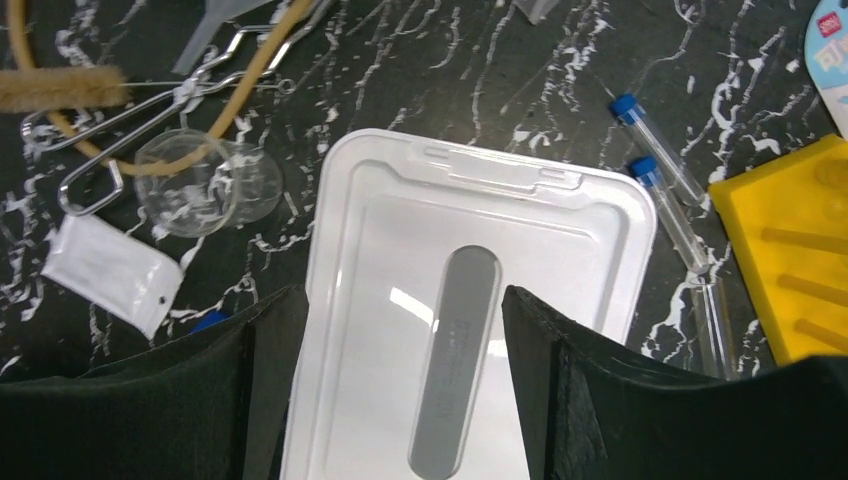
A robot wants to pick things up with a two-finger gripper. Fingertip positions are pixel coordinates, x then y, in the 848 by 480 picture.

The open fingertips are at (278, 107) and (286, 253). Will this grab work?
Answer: No

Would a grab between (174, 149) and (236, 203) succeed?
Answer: No

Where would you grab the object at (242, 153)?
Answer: [[197, 110], [208, 251]]

